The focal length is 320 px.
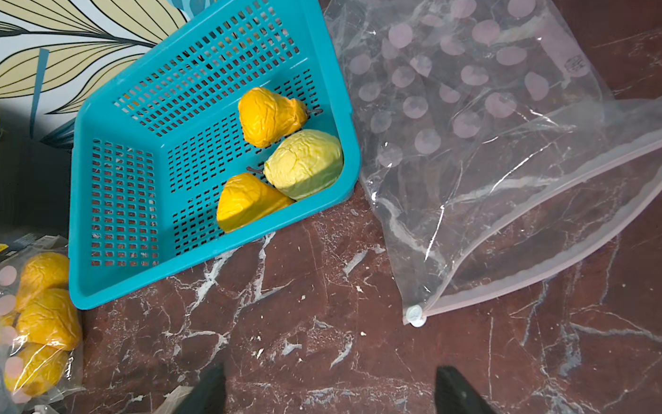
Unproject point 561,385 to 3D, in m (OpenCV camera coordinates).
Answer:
(0.181, 0.131, 0.255)

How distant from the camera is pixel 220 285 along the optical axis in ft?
1.322

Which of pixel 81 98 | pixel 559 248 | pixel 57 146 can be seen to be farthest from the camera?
pixel 57 146

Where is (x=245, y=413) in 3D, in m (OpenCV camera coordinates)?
(-0.095, 0.212, 0.353)

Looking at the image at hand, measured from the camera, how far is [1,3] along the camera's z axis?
36.9cm

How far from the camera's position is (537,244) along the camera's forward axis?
0.281 metres

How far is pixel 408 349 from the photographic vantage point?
0.995 feet

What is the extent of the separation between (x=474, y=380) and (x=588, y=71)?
10.97 inches

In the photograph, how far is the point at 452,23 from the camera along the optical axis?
0.354m

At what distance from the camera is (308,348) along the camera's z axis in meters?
0.341

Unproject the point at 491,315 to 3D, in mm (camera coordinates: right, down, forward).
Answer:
(141, 89, 283)

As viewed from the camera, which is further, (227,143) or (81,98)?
(81,98)

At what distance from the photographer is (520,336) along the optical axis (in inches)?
10.69

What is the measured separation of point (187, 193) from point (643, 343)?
0.502 meters

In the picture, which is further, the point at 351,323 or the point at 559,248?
the point at 351,323

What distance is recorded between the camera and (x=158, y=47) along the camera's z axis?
1.249 feet

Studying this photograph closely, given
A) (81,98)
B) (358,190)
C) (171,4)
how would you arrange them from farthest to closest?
(81,98) > (171,4) > (358,190)

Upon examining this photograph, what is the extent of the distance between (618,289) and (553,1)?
0.260 metres

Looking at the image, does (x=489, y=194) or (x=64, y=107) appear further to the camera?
(x=64, y=107)

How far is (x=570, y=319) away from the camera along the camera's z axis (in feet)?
0.857

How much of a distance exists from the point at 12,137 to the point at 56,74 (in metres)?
0.111

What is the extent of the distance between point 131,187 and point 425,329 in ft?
1.353

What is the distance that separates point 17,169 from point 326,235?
0.473 metres
